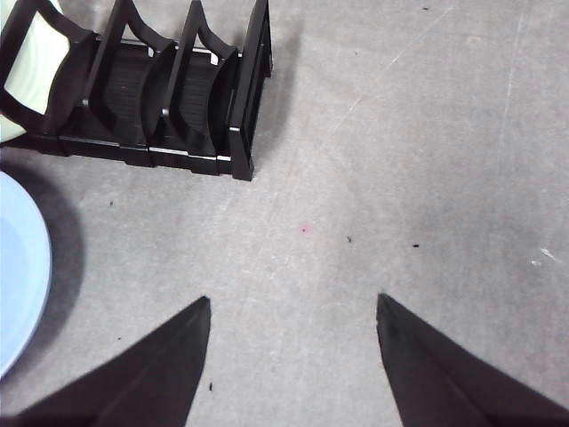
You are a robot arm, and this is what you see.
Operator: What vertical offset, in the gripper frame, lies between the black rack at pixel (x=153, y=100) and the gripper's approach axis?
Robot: up by 0.039 m
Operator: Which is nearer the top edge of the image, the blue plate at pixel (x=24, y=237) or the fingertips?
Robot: the blue plate at pixel (x=24, y=237)
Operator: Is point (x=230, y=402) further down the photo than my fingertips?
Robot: yes
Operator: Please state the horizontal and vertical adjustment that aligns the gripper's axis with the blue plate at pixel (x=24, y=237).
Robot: left by 0.204 m, down by 0.057 m
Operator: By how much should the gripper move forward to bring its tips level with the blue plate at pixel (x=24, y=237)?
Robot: about 0.175 m
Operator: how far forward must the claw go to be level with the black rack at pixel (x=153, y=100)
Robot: about 0.232 m
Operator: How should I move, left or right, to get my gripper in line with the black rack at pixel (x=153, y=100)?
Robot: left
